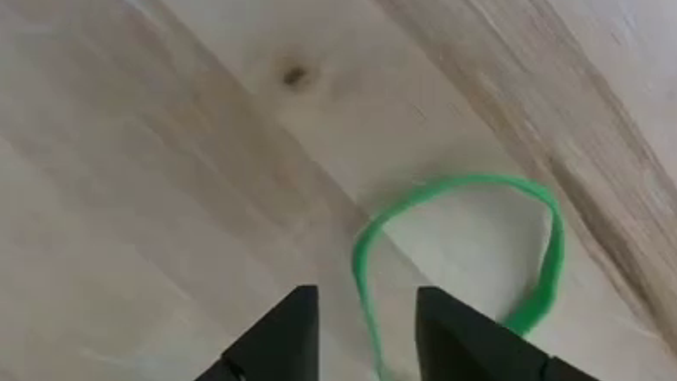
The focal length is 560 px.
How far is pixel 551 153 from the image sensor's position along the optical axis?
12.8 centimetres

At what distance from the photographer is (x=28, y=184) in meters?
0.12

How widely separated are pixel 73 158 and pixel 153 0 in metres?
0.04

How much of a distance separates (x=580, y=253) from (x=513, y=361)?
0.07 m

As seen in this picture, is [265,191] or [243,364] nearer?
[243,364]

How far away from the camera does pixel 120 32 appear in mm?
112

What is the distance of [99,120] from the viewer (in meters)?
0.12

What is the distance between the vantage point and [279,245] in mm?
129

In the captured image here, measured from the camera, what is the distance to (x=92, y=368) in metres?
0.14

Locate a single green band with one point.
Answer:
(459, 284)

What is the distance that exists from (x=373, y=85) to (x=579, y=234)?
62mm

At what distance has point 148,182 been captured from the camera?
0.12 metres

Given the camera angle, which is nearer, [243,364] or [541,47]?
[243,364]

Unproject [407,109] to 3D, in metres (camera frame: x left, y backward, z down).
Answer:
(-0.015, -0.122, -0.017)

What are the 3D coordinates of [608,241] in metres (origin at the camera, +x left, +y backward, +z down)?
(-0.065, -0.137, 0.012)

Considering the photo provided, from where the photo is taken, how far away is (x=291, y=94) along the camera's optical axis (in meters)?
0.12

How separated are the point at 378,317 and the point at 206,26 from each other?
0.08 metres
